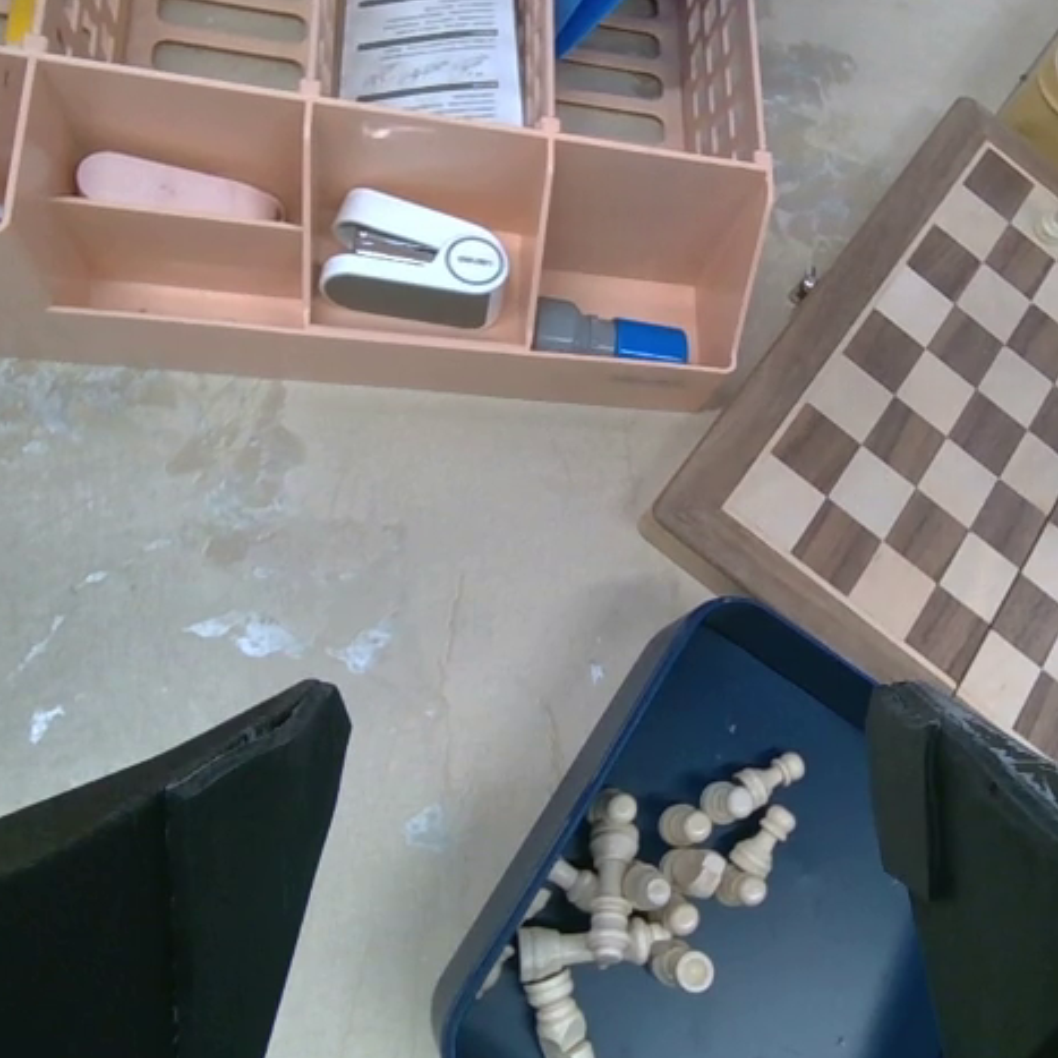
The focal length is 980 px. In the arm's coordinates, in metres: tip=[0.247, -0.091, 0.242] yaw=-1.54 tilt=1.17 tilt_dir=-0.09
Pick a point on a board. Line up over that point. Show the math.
Board: pixel (1038, 517)
Where the gripper would land: (476, 798)
Error right in the image ≈ 0.236 m
Error up in the image ≈ 0.123 m
Image right, in the arm's axes = (cos(yaw), sin(yaw)) = (cos(-1.54), sin(-1.54)) = (0.031, -1.000)
Image up, in the arm's axes = (-sin(yaw), cos(yaw)) = (1.000, 0.031)
Move = error right × image right + error up × image up = 0.236 × (0.031, -1.000) + 0.123 × (1.000, 0.031) = (0.130, -0.232) m
New position = tip + move = (0.247, -0.091) + (0.130, -0.232) = (0.377, -0.323) m
Distance to move = √(0.130² + (-0.232)²) = 0.266 m
Lined up already (within 0.02 m)? 0.266 ≥ 0.02, so no
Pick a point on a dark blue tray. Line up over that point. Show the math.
Dark blue tray: pixel (737, 694)
Where the gripper would land: (476, 798)
Error right in the image ≈ 0.101 m
Error up in the image ≈ 0.043 m
Image right, in the arm's axes = (cos(yaw), sin(yaw)) = (cos(-1.54), sin(-1.54)) = (0.031, -1.000)
Image up, in the arm's axes = (-sin(yaw), cos(yaw)) = (1.000, 0.031)
Move = error right × image right + error up × image up = 0.101 × (0.031, -1.000) + 0.043 × (1.000, 0.031) = (0.046, -0.100) m
New position = tip + move = (0.247, -0.091) + (0.046, -0.100) = (0.293, -0.191) m
Distance to move = √(0.046² + (-0.100)²) = 0.110 m
Lined up already (within 0.02 m)? 0.110 ≥ 0.02, so no
